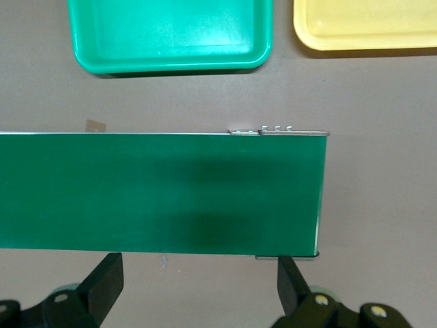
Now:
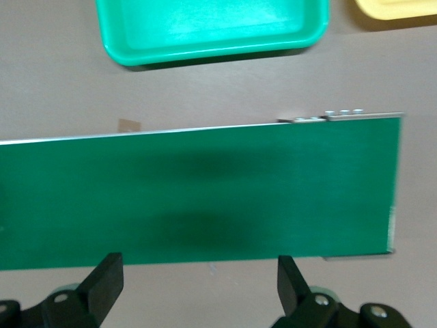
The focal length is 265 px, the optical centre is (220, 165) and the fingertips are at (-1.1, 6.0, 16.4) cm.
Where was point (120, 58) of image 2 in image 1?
[89, 66]
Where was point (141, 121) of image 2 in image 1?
[106, 123]
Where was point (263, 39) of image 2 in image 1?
[218, 59]
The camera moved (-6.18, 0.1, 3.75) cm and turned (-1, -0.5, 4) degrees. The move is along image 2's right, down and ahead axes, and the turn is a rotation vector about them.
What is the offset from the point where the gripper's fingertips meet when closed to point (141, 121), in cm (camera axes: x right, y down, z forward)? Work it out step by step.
Same point in image 1: (106, 123)
Lens distortion: small
With the camera's turn undone = (106, 123) rotated by (1, 0.5, -4) degrees = (106, 126)
Disparity in x = 106 − 141 = -35 px
Pixels from centre = 106 − 220 = -114 px
Depth = (focal length × move right − pixels from centre × move ahead) / disparity = (265 × (-6.18) − (-114) × 3.75) / (-35) = (-1637.7 − (-427.5)) / (-35) = -1210.2 / (-35) = 34.6 cm
Right of the camera ≈ -10.4 cm
Down from the camera ≈ -5.6 cm
From the fingertips = (right, down, depth) − fingertips = (-10.4, -5.6, 34.6) − (-1.1, 6.0, 16.4) = (-9.3, -11.6, 18.2) cm
Would closing now pinch that exact spot? no
